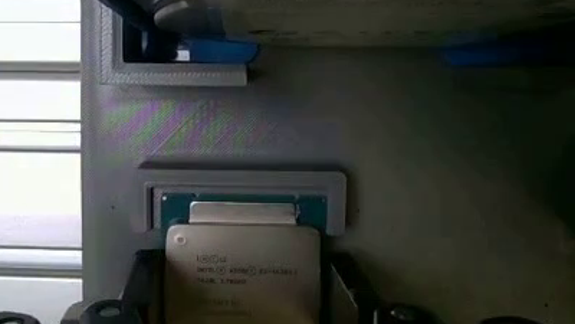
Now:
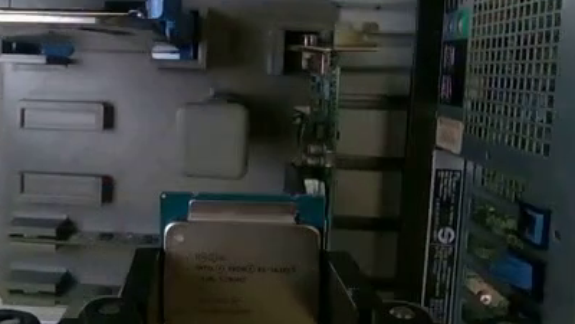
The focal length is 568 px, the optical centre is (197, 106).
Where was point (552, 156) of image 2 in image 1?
out of view
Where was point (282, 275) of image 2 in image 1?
moved
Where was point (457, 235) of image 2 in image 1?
out of view
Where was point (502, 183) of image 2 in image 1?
out of view
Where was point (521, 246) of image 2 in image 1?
out of view
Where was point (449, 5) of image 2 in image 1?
out of view
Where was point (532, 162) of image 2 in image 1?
out of view
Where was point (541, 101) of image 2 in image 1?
out of view
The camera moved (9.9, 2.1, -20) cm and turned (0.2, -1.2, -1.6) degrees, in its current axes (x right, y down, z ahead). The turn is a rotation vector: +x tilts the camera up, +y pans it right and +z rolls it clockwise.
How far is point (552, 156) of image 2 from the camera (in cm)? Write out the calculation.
In image 1: out of view, so can't triangulate
Depth by eye: about 20.7 cm
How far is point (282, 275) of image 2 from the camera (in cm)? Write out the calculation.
In image 1: it moved, so can't triangulate
Depth by eye: about 13.6 cm
